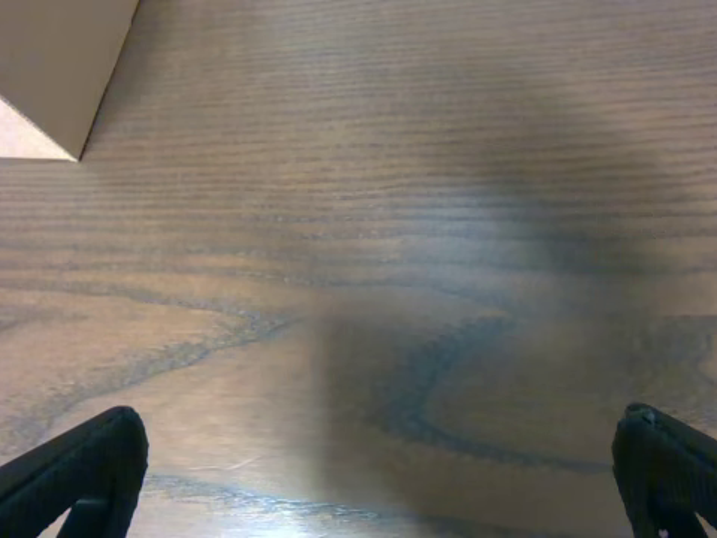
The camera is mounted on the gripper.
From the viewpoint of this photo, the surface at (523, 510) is 0.154 m away.
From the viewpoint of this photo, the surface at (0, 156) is 0.234 m away.
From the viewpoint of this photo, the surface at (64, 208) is 0.220 m away.
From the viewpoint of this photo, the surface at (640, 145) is 0.196 m away.
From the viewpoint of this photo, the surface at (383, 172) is 0.206 m away.
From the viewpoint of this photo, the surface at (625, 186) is 0.190 m away.
